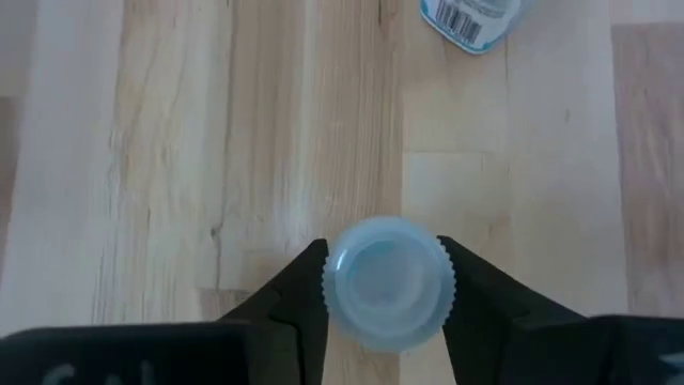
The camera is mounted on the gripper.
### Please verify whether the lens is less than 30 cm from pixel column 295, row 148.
yep

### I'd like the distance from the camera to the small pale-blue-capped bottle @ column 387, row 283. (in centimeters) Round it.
It's 8 cm away.

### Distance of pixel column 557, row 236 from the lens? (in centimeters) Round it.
Looks like 14 cm.

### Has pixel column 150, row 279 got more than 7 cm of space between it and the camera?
yep

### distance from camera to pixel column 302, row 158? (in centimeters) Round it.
The depth is 15 cm.

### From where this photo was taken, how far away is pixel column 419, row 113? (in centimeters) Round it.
Its depth is about 15 cm.

